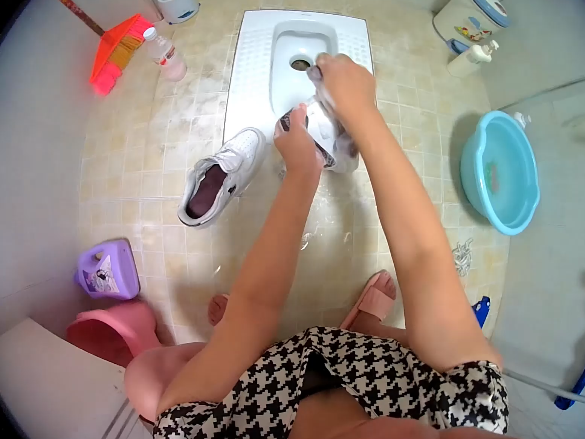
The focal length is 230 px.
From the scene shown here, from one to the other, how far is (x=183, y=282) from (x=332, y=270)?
1.350 feet

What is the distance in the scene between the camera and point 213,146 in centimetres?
56.2

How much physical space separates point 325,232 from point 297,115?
34.4 cm

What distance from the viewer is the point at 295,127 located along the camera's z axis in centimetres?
30.8

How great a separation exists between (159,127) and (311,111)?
0.474m

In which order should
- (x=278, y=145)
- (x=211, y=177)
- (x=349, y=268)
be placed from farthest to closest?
1. (x=349, y=268)
2. (x=211, y=177)
3. (x=278, y=145)

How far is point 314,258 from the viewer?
1.931 ft

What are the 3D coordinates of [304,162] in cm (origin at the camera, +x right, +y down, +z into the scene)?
(1.6, -7.9, 31.1)

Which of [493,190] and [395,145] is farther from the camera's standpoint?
[493,190]

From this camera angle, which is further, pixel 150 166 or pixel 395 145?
pixel 150 166

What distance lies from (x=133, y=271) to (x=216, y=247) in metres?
0.276

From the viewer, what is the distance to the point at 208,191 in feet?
1.716

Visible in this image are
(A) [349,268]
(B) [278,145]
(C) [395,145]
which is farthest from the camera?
(A) [349,268]

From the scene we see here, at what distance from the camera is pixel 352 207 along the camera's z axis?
1.988 feet

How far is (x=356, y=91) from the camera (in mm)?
253

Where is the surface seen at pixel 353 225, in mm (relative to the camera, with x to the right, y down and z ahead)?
(161, 15, 601)

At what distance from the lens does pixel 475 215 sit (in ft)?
1.995

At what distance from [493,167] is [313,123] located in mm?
667

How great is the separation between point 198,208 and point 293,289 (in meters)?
0.317

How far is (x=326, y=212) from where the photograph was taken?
590mm

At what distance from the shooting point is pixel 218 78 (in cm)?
54.9

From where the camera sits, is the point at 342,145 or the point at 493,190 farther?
the point at 493,190

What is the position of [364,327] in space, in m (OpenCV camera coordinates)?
(0.184, 0.281, 0.530)
